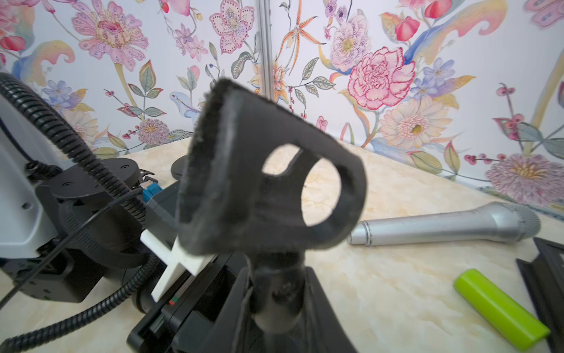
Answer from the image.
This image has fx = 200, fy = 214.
right shift needed to reach the silver microphone? Reply YES or NO.

YES

So how far away from us is the silver microphone in this picture in cm?

24.9cm

